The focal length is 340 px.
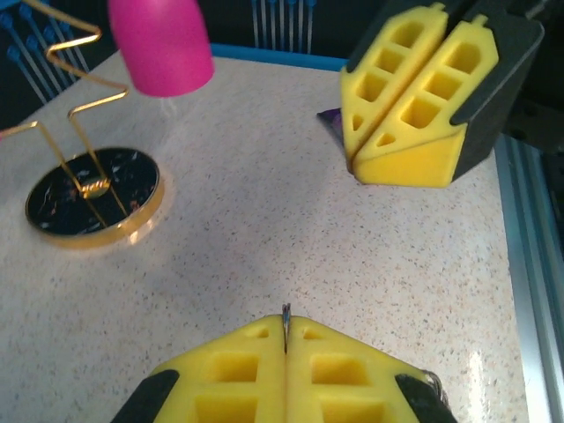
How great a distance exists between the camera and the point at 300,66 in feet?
2.13

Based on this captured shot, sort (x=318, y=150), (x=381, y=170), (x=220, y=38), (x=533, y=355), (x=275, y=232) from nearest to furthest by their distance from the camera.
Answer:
(x=381, y=170) < (x=533, y=355) < (x=275, y=232) < (x=318, y=150) < (x=220, y=38)

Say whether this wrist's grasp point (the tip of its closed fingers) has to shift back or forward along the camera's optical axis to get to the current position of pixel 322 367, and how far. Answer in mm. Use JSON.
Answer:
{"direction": "back", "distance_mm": 21}

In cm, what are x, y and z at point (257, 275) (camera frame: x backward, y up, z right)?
(-35.0, -6.6, -2.5)

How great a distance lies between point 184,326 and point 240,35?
0.60m

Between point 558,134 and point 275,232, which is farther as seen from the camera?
point 275,232

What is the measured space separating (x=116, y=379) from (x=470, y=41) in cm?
33.4

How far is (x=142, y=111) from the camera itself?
0.55 metres

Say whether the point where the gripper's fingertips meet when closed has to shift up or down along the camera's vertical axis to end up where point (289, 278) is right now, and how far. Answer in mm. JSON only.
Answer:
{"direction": "down", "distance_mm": 34}

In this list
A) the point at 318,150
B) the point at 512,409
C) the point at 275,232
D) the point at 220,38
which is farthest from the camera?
the point at 220,38

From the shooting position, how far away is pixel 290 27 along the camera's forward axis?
2.145 feet

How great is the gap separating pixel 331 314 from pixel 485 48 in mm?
258

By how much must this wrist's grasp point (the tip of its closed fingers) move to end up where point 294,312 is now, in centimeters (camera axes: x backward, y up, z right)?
(-23.0, -6.1, 1.1)

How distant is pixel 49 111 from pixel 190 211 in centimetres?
35.5

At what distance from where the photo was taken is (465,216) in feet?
1.28

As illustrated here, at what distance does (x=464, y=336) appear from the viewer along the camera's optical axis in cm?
30.2

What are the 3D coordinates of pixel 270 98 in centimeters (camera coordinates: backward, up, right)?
(-56.4, 18.6, -2.0)

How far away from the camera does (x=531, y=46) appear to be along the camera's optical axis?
105mm

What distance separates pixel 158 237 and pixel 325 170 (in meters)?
0.22

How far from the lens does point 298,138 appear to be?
493 millimetres

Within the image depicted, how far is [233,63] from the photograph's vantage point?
0.65 metres

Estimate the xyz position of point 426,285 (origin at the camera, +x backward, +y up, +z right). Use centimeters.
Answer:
(-33.5, -7.4, 14.2)

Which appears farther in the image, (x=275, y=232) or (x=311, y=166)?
(x=311, y=166)

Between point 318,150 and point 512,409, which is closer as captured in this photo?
point 512,409

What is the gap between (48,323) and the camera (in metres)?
0.32

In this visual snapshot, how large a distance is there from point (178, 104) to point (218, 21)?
0.815ft

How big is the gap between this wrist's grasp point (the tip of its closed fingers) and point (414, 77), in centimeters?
10.2
